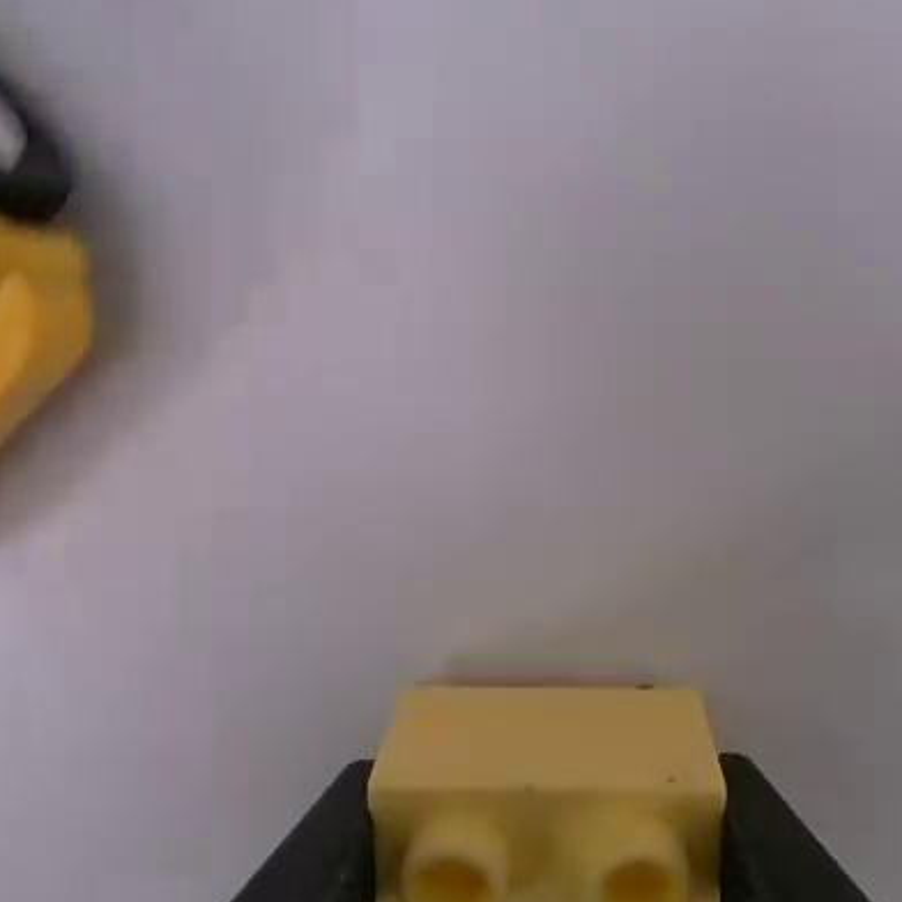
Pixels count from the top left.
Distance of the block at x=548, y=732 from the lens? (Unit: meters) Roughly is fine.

0.08 metres.

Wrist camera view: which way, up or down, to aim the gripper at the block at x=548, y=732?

Up.

